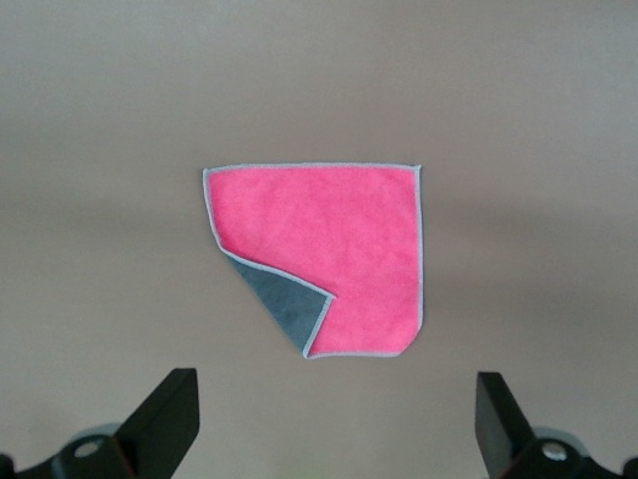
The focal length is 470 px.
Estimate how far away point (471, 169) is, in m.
0.53
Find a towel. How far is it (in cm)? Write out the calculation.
Location: (334, 238)
Endpoints: (231, 262), (422, 258)
Span in pixels = √((422 − 231)² + (262 − 258)²) = 191 px
True span ≈ 22.2 cm
Distance from the camera = focal length × true span / span in pixels = 470 × 22.2 / 191 = 54.6 cm
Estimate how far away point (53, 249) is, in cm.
54.5
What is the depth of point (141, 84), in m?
0.50
